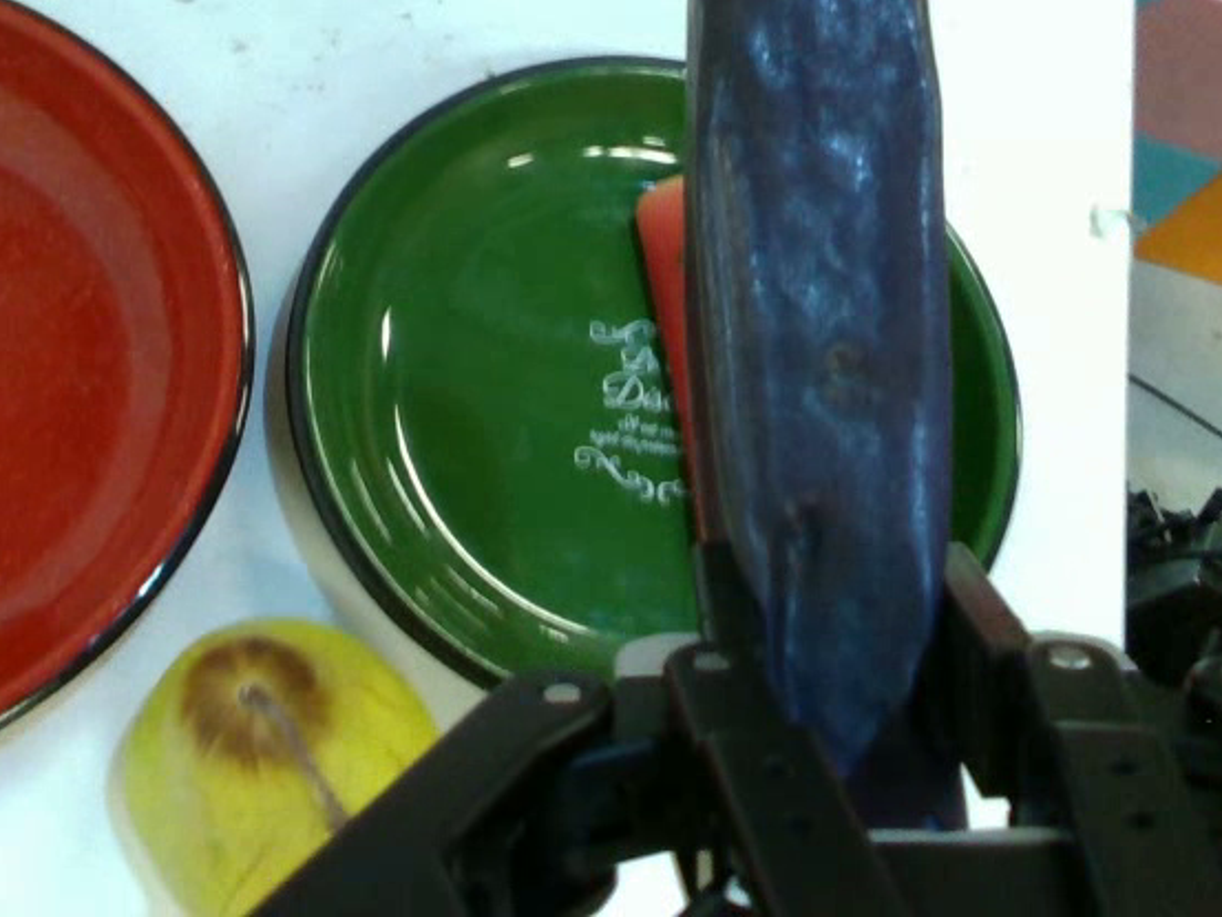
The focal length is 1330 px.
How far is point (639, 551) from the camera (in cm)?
40.1
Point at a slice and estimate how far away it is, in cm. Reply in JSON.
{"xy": [661, 301], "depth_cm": 42.3}
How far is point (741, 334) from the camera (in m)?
0.16
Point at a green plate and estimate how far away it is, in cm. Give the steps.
Pixel: (480, 476)
Edge pixels: (288, 377), (659, 368)
Size in pixels = sqrt((659 - 288)^2 + (377 - 368)^2) = 371 px
Actual size ≈ 11.7 cm
Depth = focal length * actual size / size in pixels = 1330 * 11.7 / 371 = 41.9 cm
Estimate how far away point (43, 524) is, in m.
0.37
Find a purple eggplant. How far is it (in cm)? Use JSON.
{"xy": [814, 301], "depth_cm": 16.3}
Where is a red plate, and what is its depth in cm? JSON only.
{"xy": [38, 363], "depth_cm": 38.6}
